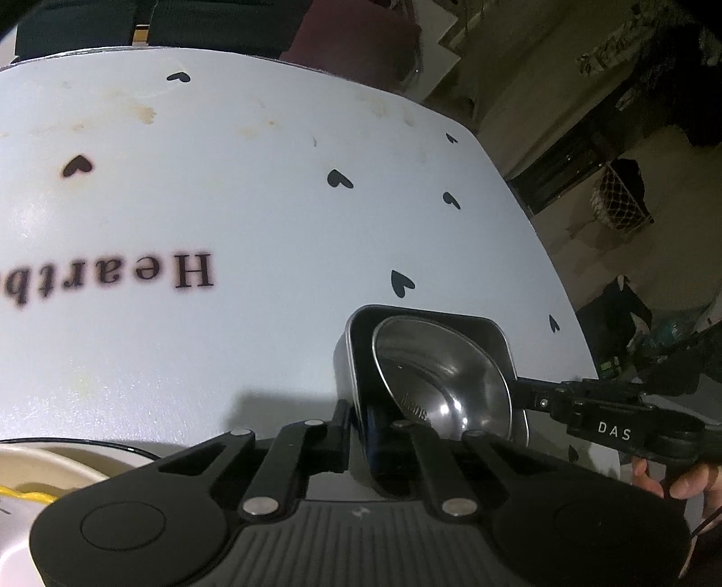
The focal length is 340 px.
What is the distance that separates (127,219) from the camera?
169mm

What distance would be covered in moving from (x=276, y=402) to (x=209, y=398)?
38 mm

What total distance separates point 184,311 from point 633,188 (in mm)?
1841

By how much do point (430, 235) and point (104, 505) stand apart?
12.56 inches

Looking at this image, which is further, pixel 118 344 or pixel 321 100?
pixel 321 100

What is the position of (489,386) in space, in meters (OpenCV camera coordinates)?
(0.078, 0.034, 0.191)

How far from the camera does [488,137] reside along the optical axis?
2.241 meters

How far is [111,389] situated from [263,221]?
0.490ft

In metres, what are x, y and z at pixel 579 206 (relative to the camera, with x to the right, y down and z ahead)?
(1.409, -0.800, 1.738)

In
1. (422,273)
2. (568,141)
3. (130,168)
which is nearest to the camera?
(130,168)

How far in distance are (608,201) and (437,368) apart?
164.5cm

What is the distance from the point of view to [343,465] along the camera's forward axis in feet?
0.315

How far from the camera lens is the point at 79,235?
0.484 feet

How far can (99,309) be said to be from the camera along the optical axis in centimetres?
14.4

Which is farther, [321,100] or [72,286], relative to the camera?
[321,100]

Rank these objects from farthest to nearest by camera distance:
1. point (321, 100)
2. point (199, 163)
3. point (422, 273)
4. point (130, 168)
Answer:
point (321, 100)
point (422, 273)
point (199, 163)
point (130, 168)

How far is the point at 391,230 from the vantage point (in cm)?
28.6

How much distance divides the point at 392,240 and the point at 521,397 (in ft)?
0.542

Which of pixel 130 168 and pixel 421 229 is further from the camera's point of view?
pixel 421 229

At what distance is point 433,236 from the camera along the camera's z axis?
317mm

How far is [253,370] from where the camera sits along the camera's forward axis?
0.591ft

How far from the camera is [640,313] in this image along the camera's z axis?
4.610ft

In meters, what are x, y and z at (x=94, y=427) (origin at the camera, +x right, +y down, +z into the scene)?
(-0.131, 0.048, 0.122)
